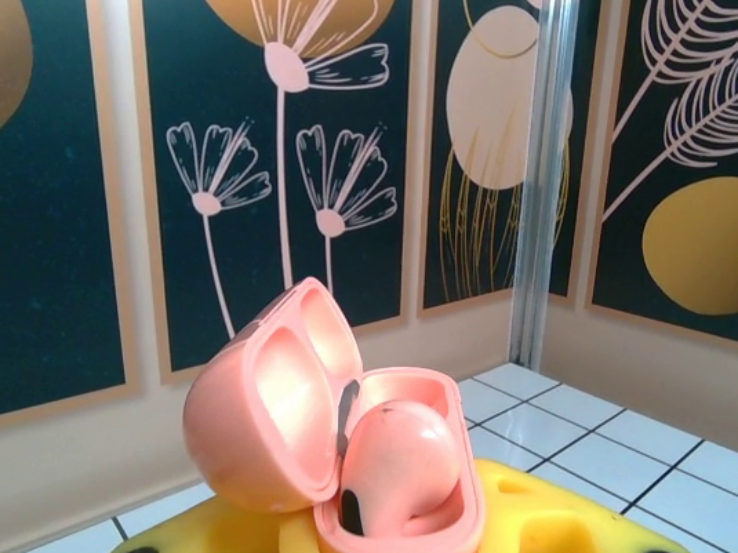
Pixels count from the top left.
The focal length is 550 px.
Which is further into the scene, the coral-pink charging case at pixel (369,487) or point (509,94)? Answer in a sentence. Comparing the coral-pink charging case at pixel (369,487) with point (509,94), the object at greater depth is point (509,94).
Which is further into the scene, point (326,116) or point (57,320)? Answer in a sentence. Comparing point (326,116) with point (57,320), the object at greater depth is point (326,116).
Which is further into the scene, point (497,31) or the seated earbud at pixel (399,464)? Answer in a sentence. Comparing point (497,31) with the seated earbud at pixel (399,464), the object at greater depth is point (497,31).
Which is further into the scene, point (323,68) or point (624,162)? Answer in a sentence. Comparing point (323,68) with point (624,162), the object at greater depth is point (624,162).
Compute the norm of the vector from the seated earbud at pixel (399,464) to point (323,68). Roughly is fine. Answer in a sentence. A string stretched from the seated earbud at pixel (399,464) to point (323,68) would measure 0.58 meters.
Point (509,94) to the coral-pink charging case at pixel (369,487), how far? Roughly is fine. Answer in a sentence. The segment joining point (509,94) and the coral-pink charging case at pixel (369,487) has a length of 0.80 meters.
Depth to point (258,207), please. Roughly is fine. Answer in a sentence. From where the picture was taken, point (258,207) is about 0.57 meters away.
